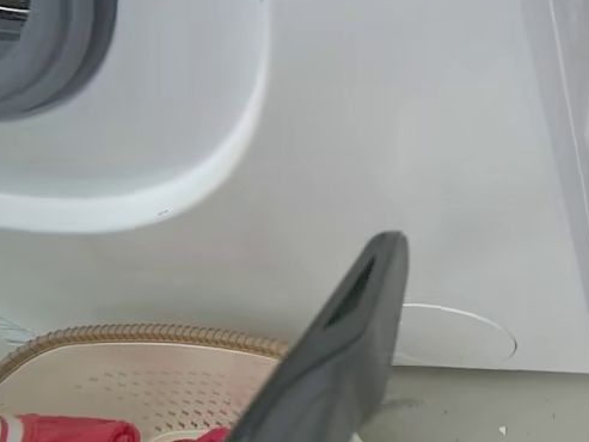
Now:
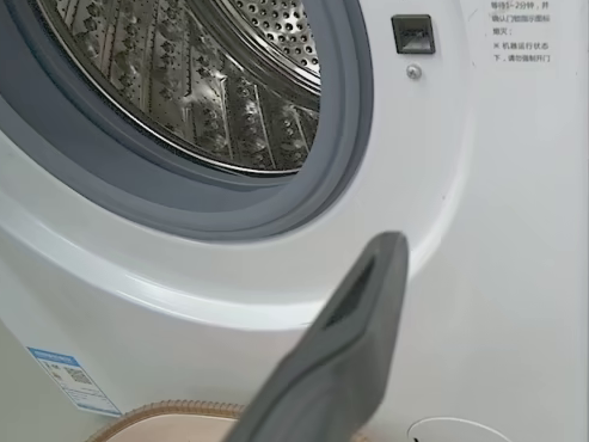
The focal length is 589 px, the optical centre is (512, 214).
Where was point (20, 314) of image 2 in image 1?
out of view
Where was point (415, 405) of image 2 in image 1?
hidden
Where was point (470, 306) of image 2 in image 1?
[370, 150]
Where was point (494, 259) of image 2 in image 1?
[375, 65]
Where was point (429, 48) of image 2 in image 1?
out of view
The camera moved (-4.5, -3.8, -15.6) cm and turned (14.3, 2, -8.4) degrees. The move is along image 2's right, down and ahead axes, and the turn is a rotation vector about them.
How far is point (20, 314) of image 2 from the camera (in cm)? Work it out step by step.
Same point in image 1: out of view, so can't triangulate
Depth: about 57.9 cm
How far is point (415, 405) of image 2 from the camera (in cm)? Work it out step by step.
Same point in image 1: hidden, so can't triangulate
Depth: about 52.3 cm
